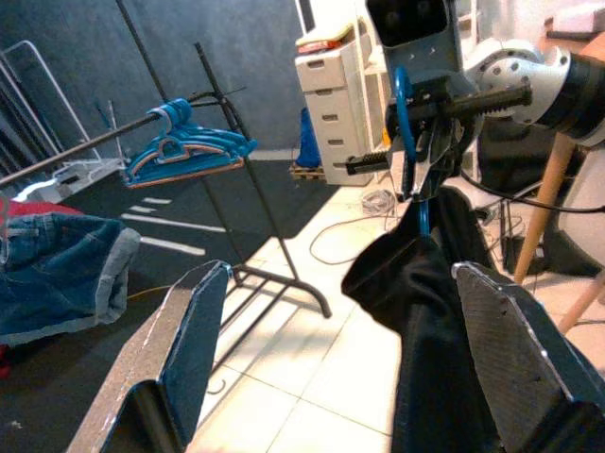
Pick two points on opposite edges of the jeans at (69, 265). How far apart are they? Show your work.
Physical size ≈ 23.9 cm
Opposite edges: (69, 215), (69, 331)
Size in pixels = 331 - 215 = 116 px
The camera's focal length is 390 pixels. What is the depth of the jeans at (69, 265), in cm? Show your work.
Distance from the camera = focal length · physical size / size in pixels = 390 · 23.9 / 116 = 80.4 cm
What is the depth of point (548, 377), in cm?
6.8
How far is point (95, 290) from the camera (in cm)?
74.8
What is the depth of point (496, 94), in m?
0.21
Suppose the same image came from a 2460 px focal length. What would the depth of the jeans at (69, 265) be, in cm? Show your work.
Distance from the camera = focal length · physical size / size in pixels = 2460 · 23.9 / 116 = 506.8 cm
